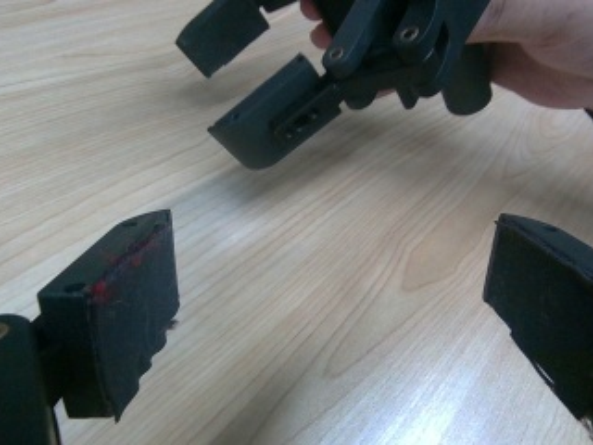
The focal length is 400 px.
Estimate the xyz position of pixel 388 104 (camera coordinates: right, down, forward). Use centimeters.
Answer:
(6.4, -8.2, 28.2)

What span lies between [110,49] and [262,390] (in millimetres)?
221

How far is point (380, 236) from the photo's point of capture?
0.208 metres

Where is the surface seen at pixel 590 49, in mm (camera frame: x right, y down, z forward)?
(120, -70, 163)

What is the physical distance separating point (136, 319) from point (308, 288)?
113mm

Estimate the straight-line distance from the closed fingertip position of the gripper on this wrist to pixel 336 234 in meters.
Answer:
0.089

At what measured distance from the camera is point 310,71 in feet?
0.413

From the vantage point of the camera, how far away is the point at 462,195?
24.3 cm

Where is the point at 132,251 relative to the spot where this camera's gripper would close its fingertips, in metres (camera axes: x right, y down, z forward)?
(-0.039, -0.002, -0.041)

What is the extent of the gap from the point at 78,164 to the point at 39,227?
38 mm

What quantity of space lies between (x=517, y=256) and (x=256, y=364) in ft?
0.337

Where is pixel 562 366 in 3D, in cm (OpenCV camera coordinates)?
(5.1, 2.8, 7.7)

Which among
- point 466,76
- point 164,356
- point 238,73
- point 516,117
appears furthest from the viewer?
point 516,117

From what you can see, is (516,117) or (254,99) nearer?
(254,99)

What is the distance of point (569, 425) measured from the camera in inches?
6.68

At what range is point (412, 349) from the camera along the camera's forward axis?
17.4 cm

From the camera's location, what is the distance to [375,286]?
18.9cm

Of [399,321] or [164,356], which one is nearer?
[164,356]

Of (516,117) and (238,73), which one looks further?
(516,117)

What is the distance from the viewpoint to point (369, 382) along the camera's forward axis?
0.160 m

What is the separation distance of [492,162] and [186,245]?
210 mm

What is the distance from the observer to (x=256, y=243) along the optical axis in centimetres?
18.8

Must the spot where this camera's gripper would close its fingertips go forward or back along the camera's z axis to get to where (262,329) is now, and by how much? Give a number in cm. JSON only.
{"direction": "forward", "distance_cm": 5.0}

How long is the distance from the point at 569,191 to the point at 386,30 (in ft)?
0.728

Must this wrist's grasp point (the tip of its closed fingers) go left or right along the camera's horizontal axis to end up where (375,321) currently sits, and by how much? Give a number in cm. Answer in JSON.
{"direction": "right", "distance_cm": 2.6}

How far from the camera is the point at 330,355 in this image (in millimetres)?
164

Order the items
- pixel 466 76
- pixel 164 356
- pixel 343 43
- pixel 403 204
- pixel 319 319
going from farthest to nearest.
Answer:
pixel 403 204 → pixel 466 76 → pixel 319 319 → pixel 164 356 → pixel 343 43
